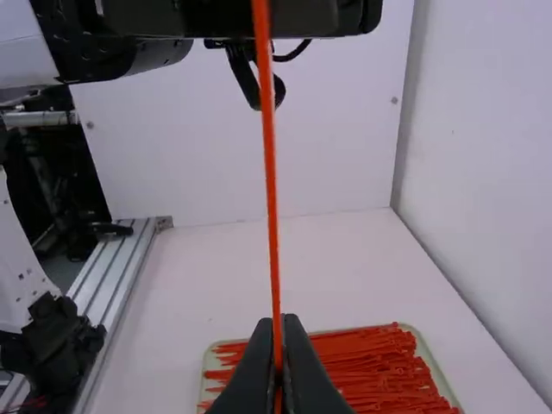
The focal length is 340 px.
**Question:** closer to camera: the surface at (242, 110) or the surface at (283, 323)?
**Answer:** surface at (283, 323)

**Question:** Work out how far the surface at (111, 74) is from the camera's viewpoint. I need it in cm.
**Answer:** 19.1

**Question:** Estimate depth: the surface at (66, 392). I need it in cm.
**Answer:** 48.3

